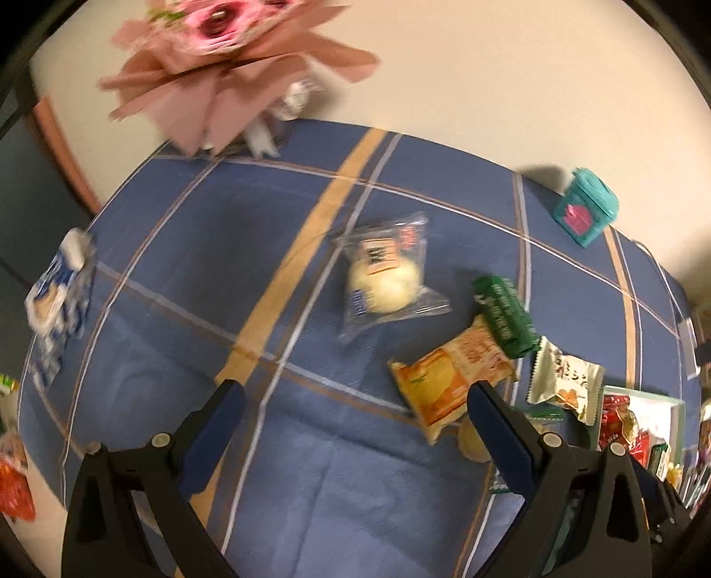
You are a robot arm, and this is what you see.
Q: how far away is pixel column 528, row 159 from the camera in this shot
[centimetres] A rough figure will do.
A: roughly 32 centimeters
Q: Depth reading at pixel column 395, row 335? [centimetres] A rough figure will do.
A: roughly 22 centimeters
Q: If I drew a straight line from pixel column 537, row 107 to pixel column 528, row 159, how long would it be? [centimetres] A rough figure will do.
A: roughly 9 centimeters
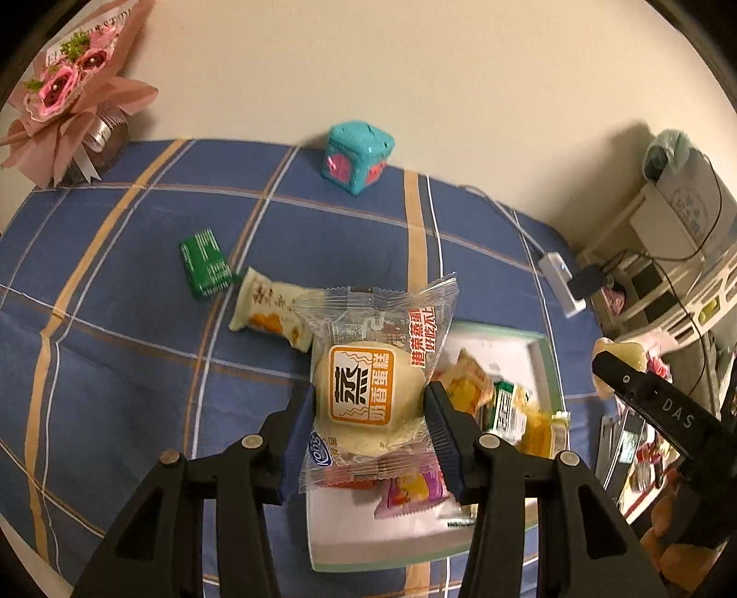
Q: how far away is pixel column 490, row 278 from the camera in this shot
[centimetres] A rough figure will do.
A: roughly 38 centimeters
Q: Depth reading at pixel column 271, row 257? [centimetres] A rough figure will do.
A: roughly 30 centimeters
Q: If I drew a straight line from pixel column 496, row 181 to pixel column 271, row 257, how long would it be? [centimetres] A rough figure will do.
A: roughly 44 centimeters
